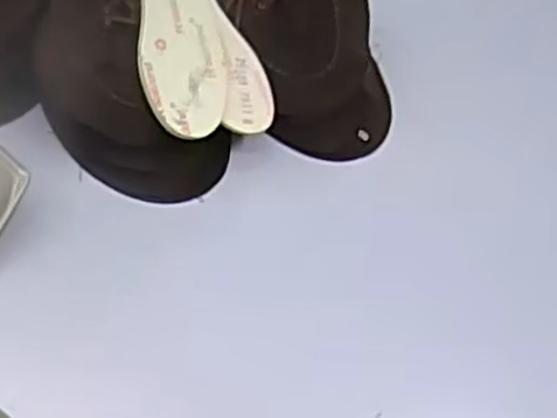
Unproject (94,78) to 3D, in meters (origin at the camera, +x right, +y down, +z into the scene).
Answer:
(-0.158, -0.111, 0.689)

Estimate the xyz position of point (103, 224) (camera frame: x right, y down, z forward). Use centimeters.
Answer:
(-15.0, 1.3, 68.2)

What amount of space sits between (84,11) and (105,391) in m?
0.34

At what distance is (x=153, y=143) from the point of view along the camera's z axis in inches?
27.31

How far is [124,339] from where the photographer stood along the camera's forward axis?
640mm

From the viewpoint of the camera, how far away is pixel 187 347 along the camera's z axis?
65.0 cm

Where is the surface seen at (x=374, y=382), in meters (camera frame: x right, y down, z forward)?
(0.073, 0.137, 0.651)

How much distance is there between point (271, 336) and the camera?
66.2cm

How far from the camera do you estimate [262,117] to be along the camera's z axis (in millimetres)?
744

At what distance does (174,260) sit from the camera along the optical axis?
0.69 meters

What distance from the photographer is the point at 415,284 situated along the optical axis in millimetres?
696

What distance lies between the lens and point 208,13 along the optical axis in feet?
2.50

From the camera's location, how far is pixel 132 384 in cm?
62.3

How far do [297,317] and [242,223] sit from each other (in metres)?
0.10

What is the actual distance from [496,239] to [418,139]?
0.12m
